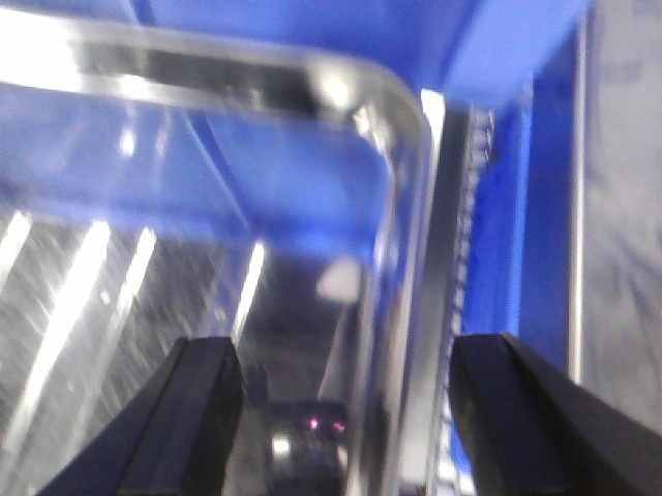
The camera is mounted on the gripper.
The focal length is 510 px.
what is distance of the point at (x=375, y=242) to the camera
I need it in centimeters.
Roughly 25.8 cm from the viewpoint.
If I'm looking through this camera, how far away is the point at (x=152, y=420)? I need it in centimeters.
It's roughly 8.6 cm from the lens.
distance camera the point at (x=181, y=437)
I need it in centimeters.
Looks like 8.2 cm.
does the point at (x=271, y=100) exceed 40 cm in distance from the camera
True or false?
False.
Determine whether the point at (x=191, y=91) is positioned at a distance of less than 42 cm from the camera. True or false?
True.
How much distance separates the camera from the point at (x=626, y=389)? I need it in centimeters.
Roughly 12.9 cm from the viewpoint.
